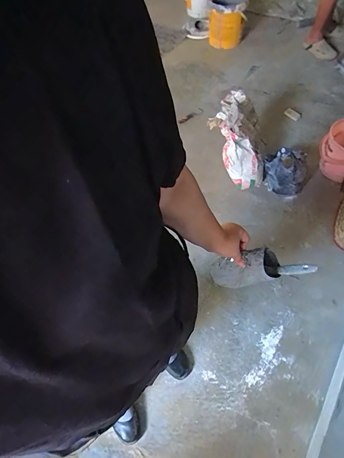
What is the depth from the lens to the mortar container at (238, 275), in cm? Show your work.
Edge pixels: (211, 277), (277, 259)
Actual size parallel to the image plane ≈ 16.8 cm
Size in pixels = √((277 − 211)² + (277 − 259)²) = 68 px
Focal length ≈ 300 px
Distance from the camera = focal length × actual size ÷ size in pixels = 300 × 16.8 ÷ 68 = 74.1 cm
